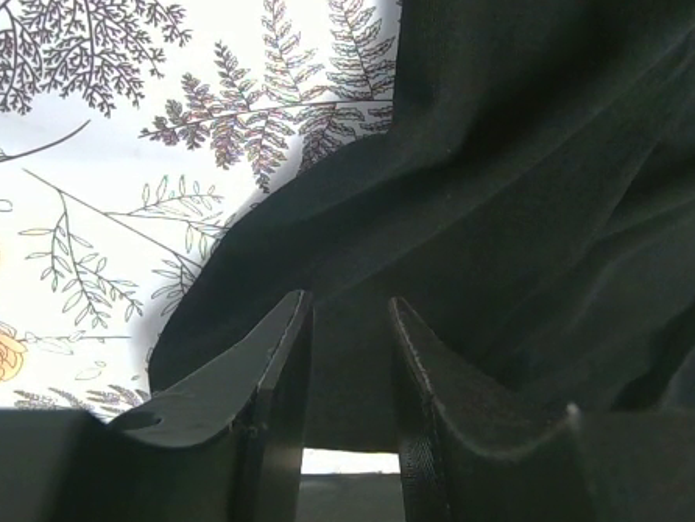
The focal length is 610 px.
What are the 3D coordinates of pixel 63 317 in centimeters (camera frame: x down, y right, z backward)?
(1.8, -9.0, -19.3)

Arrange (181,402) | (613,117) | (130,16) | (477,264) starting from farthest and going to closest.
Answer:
(477,264) > (613,117) > (130,16) > (181,402)

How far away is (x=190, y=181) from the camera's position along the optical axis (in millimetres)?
177

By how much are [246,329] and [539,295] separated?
11.5 centimetres

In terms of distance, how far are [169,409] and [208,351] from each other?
130 mm

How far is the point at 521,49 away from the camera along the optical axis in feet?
0.574

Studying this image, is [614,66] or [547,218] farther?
[547,218]

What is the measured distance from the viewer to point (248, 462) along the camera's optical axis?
7.5 cm

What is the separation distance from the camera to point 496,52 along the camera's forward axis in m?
0.173

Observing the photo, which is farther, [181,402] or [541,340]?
[541,340]

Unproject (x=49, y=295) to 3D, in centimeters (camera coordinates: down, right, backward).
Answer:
(1.0, -9.1, -18.7)

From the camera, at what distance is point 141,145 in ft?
0.546

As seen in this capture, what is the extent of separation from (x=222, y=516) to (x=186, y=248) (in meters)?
0.138

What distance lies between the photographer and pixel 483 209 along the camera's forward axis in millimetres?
208

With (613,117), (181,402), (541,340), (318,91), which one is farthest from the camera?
(541,340)

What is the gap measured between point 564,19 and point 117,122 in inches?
5.05

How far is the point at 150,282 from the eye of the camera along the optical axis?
0.195m

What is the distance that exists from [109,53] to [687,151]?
0.197 m

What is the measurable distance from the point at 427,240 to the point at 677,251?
12.0cm

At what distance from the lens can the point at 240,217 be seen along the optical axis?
7.45 inches

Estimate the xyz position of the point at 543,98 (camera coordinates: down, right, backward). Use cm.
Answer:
(-4.9, 6.0, -18.3)

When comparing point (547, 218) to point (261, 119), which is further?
point (547, 218)

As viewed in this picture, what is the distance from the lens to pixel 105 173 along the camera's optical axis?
168 millimetres
